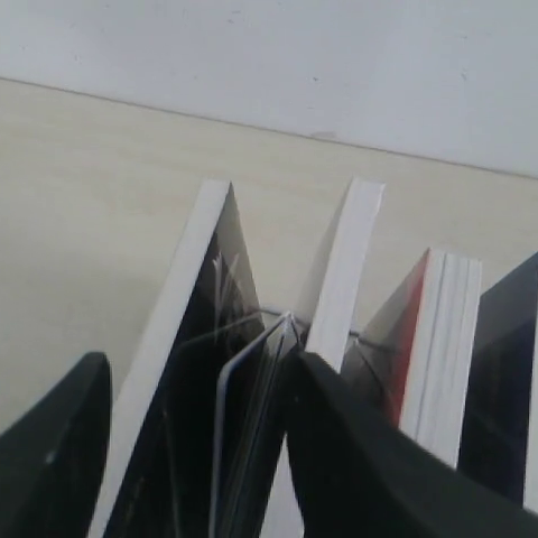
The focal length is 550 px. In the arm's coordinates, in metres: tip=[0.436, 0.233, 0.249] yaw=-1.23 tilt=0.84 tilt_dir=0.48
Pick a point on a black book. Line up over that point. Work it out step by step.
Black book: pixel (185, 425)
Where the gripper would land: (257, 480)
Error right in the picture ≈ -0.019 m
Error up in the picture ≈ 0.008 m
Picture right, in the arm's axes = (cos(yaw), sin(yaw)) = (cos(-1.23), sin(-1.23)) = (0.334, -0.942)
Picture up, in the arm's axes = (-sin(yaw), cos(yaw)) = (0.942, 0.334)
Move = error right × picture right + error up × picture up = -0.019 × (0.334, -0.942) + 0.008 × (0.942, 0.334) = (0.001, 0.021) m
New position = tip + move = (0.436, 0.233) + (0.001, 0.021) = (0.437, 0.254) m
Distance to move = √(0.001² + 0.021²) = 0.021 m
Lined up before moving (within 0.02 m)? 0.021 ≥ 0.02, so no
